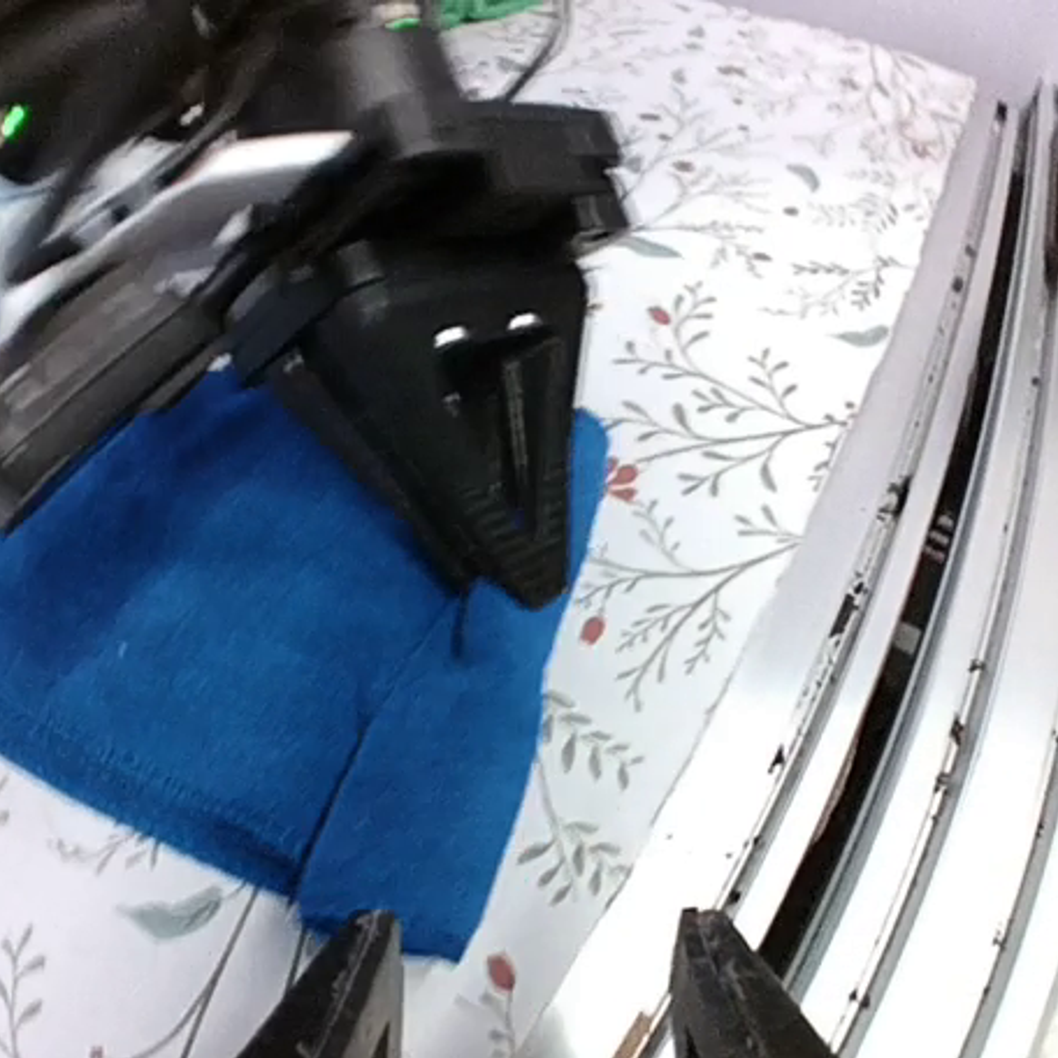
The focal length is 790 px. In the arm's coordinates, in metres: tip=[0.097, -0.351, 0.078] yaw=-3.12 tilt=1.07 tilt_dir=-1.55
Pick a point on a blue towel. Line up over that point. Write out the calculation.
Blue towel: pixel (149, 629)
Going straight down, the gripper lands at: (536, 984)
Gap right in the picture ≈ -0.102 m
Gap up in the picture ≈ 0.082 m
Picture right, in the arm's axes = (cos(yaw), sin(yaw)) = (cos(-3.12), sin(-3.12)) = (-1.000, -0.022)
Picture up, in the arm's axes = (-sin(yaw), cos(yaw)) = (0.022, -1.000)
Move = gap right * picture right + gap up * picture up = -0.102 * (-1.000, -0.022) + 0.082 * (0.022, -1.000) = (0.104, -0.080) m
Target = tip + move = (0.097, -0.351) + (0.104, -0.080) = (0.201, -0.431) m
Distance to move = sqrt(0.104^2 + (-0.080)^2) = 0.131 m
Lined up to begin with (within 0.02 m)? 0.131 >= 0.02, so no
